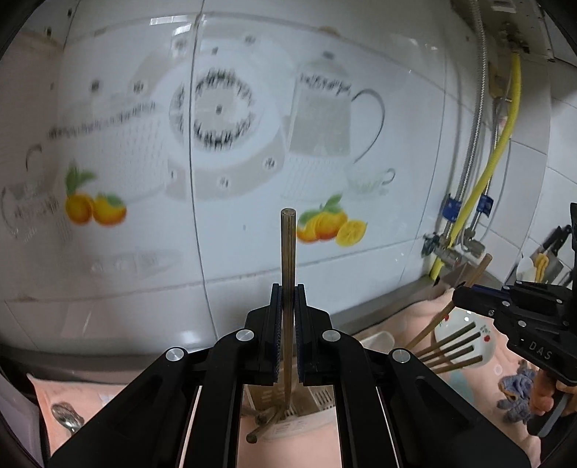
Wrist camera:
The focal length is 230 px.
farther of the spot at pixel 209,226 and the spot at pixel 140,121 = spot at pixel 209,226
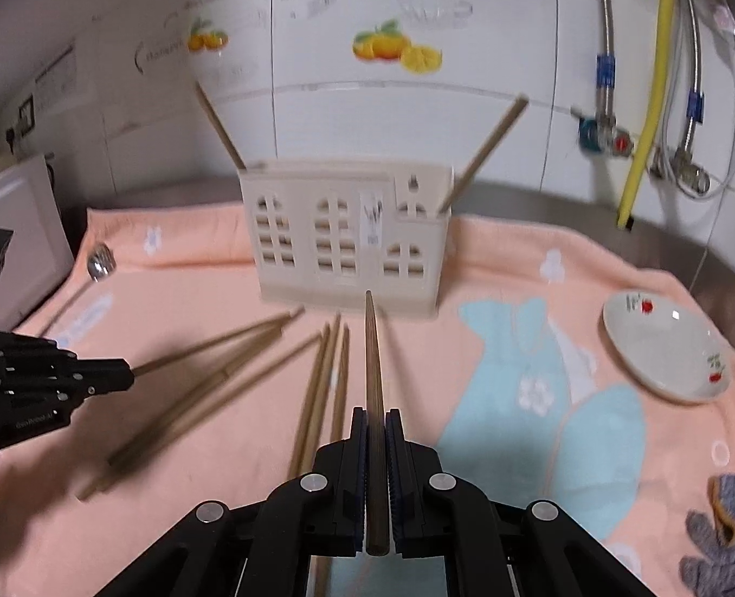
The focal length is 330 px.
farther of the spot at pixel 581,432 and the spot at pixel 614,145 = spot at pixel 614,145
